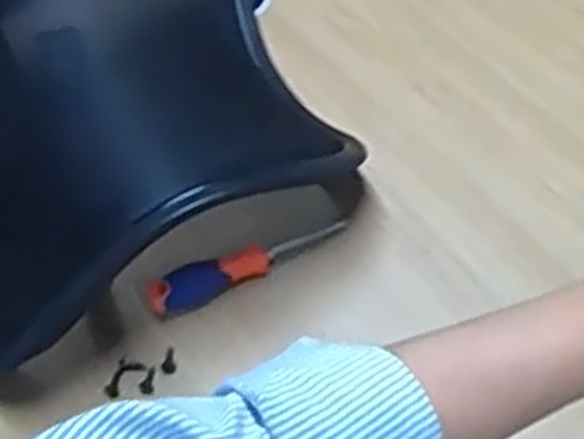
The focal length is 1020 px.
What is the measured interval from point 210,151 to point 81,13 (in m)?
0.282

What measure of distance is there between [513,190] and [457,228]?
0.241 ft

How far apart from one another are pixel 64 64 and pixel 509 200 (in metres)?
0.480

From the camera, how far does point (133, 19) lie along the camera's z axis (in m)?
1.066

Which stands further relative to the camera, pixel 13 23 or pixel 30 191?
pixel 13 23

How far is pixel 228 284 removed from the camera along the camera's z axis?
915 mm

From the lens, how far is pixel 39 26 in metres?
1.094

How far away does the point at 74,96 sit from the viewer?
1040mm

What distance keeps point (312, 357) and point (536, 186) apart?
545mm

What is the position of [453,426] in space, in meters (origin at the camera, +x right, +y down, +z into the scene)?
(0.074, 0.094, 0.464)

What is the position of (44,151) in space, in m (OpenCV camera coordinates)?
(-0.245, -0.067, 1.015)

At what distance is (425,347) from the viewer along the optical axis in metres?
0.474

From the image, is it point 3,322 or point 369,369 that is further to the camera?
point 3,322

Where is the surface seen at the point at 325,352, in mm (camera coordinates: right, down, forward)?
(15, 60, 463)

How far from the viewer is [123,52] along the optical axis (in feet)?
3.433

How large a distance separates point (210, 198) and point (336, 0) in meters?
0.401

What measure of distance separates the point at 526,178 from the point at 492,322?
509 millimetres

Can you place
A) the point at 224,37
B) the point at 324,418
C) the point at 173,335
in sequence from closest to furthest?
the point at 324,418 → the point at 173,335 → the point at 224,37

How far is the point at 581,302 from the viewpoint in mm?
464

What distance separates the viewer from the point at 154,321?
894mm

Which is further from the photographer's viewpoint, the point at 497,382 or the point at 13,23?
the point at 13,23

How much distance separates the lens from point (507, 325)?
47.0 cm

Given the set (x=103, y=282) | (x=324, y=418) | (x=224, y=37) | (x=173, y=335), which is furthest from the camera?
(x=224, y=37)
